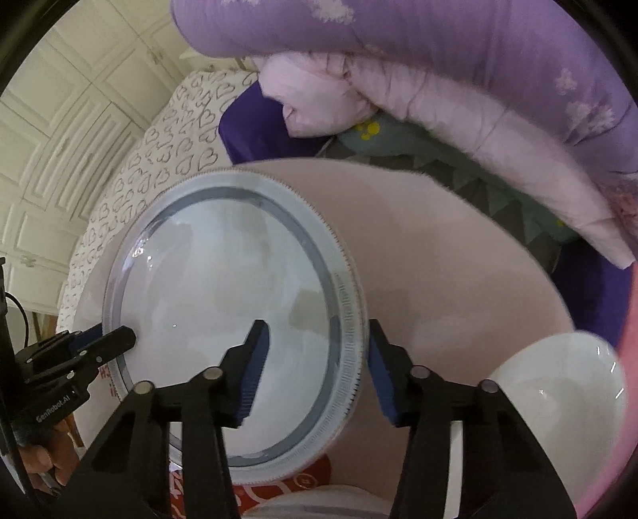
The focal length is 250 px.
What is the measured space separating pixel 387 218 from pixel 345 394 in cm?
10.0

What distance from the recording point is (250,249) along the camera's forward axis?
0.14 metres

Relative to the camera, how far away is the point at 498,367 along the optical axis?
0.341ft

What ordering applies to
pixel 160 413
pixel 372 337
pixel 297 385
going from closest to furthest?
pixel 160 413 → pixel 372 337 → pixel 297 385

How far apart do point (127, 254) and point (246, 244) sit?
105mm

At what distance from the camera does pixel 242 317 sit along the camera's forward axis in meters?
0.14

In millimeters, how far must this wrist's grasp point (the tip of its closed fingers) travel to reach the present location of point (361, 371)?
37

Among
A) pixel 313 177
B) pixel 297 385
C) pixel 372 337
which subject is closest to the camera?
pixel 372 337

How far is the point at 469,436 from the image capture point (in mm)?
49

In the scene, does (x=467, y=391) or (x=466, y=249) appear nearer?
(x=467, y=391)

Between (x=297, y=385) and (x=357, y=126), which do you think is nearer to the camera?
(x=297, y=385)

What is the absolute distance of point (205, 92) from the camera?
0.80m

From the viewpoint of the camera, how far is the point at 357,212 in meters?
0.14

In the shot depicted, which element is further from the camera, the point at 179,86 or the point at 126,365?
the point at 179,86

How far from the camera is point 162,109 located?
1.13 metres

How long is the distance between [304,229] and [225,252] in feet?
0.20

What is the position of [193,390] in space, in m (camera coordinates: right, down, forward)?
(-0.037, 0.040, 0.062)

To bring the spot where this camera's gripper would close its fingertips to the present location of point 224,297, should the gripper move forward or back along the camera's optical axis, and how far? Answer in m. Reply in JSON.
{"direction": "forward", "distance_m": 0.020}

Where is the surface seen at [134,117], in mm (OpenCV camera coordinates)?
(-1090, -875, 1002)

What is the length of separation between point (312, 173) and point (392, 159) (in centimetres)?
40.2

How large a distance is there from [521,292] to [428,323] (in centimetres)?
6.7

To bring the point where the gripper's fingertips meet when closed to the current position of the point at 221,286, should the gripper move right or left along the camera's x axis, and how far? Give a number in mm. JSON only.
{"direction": "left", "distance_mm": 61}

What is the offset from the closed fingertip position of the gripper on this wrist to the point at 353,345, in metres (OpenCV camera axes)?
(0.017, 0.001, -0.023)

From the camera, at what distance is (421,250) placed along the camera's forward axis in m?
0.13

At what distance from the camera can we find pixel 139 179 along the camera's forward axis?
81.7 centimetres

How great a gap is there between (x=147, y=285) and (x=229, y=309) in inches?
3.02

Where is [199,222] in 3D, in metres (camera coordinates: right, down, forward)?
(-0.077, -0.026, 0.152)
